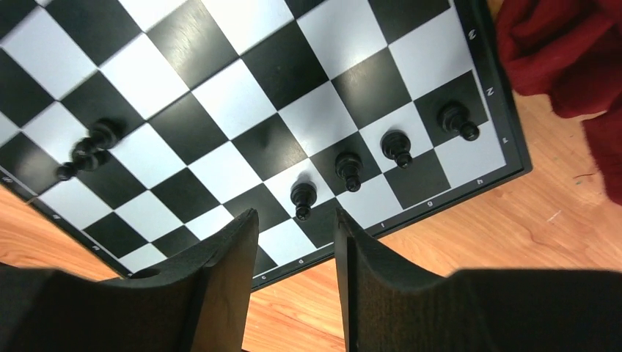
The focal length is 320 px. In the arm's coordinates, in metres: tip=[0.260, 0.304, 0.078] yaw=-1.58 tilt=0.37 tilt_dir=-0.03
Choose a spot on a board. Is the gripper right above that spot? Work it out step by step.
Board: pixel (247, 88)
Going straight down, the gripper lands at: (297, 174)
Error right in the image: about -0.024 m
Error up in the image: about 0.051 m
Image right, in the arm's axes = (cos(yaw), sin(yaw)) = (cos(-1.58), sin(-1.58)) = (-0.009, -1.000)
Image up, in the arm's axes = (-sin(yaw), cos(yaw)) = (1.000, -0.009)
Move = error right * image right + error up * image up = -0.024 * (-0.009, -1.000) + 0.051 * (1.000, -0.009) = (0.051, 0.024) m
New position = tip + move = (0.260, 0.304) + (0.051, 0.024) = (0.311, 0.328) m
Distance to move = sqrt(0.051^2 + 0.024^2) = 0.056 m
Lined up (within 0.02 m)? 0.056 >= 0.02, so no
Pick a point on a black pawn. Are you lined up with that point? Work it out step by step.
Black pawn: pixel (303, 197)
Going straight down, the gripper lands at: (297, 174)
Error right in the image: about 0.003 m
Error up in the image: about -0.011 m
Image right, in the arm's axes = (cos(yaw), sin(yaw)) = (cos(-1.58), sin(-1.58)) = (-0.009, -1.000)
Image up, in the arm's axes = (-sin(yaw), cos(yaw)) = (1.000, -0.009)
Move = error right * image right + error up * image up = 0.003 * (-0.009, -1.000) + (-0.011) * (1.000, -0.009) = (-0.011, -0.003) m
New position = tip + move = (0.260, 0.304) + (-0.011, -0.003) = (0.249, 0.301) m
Distance to move = sqrt((-0.011)^2 + (-0.003)^2) = 0.011 m
Lined up (within 0.02 m)? 0.011 < 0.02, so yes
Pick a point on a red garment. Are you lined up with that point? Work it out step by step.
Red garment: pixel (558, 34)
Going straight down, the gripper lands at: (297, 174)
Error right in the image: about 0.111 m
Error up in the image: about 0.077 m
Image right, in the arm's axes = (cos(yaw), sin(yaw)) = (cos(-1.58), sin(-1.58)) = (-0.009, -1.000)
Image up, in the arm's axes = (-sin(yaw), cos(yaw)) = (1.000, -0.009)
Move = error right * image right + error up * image up = 0.111 * (-0.009, -1.000) + 0.077 * (1.000, -0.009) = (0.076, -0.112) m
New position = tip + move = (0.260, 0.304) + (0.076, -0.112) = (0.336, 0.192) m
Distance to move = sqrt(0.076^2 + (-0.112)^2) = 0.135 m
Lined up (within 0.02 m)? 0.135 >= 0.02, so no
